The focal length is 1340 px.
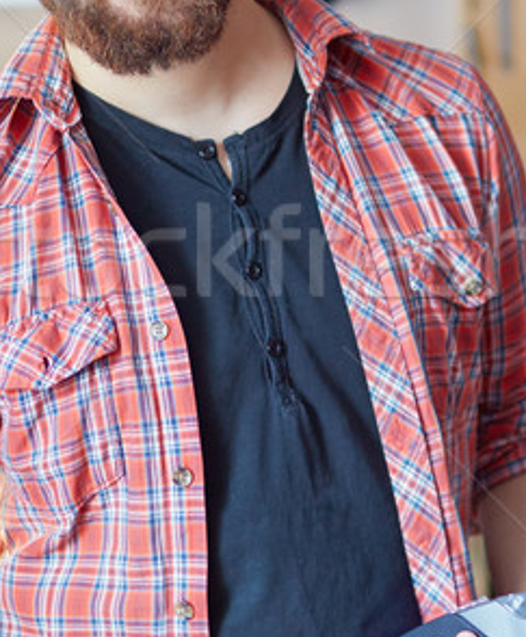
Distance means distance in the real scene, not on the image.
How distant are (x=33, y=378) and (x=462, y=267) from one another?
11.9 inches

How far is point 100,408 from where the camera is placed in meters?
0.86

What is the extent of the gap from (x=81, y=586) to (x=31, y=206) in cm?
24

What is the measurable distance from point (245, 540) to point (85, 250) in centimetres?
21

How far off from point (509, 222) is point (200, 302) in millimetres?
251

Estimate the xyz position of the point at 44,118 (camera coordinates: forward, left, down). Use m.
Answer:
(0.90, 0.15, -0.14)

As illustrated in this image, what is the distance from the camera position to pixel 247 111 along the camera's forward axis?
3.14ft

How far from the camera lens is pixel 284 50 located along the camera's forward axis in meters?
1.00

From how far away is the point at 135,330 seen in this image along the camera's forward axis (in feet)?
2.83

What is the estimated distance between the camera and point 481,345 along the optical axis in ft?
3.17

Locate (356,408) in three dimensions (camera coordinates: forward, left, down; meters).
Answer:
(0.89, -0.06, 0.06)

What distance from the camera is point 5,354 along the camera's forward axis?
2.75ft

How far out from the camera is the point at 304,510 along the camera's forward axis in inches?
33.8

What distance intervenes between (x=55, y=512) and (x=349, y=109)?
35 cm

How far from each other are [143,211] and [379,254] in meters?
0.16

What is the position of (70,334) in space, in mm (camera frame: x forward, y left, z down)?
(840, 121, 10)

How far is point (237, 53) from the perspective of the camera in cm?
97

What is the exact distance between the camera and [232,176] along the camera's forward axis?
920 mm
